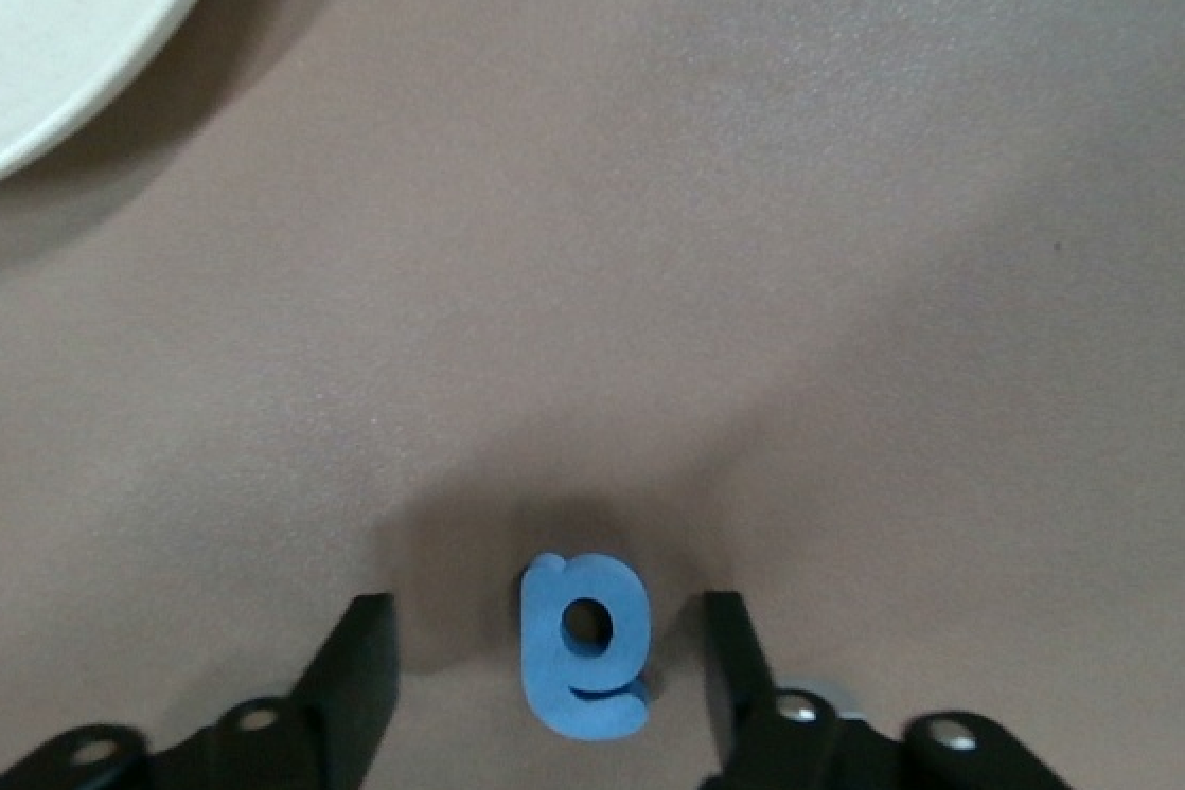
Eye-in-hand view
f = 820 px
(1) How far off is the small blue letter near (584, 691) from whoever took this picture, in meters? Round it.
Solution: 0.15 m
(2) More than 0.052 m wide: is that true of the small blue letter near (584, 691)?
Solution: no
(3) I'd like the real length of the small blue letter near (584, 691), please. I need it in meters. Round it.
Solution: 0.03 m
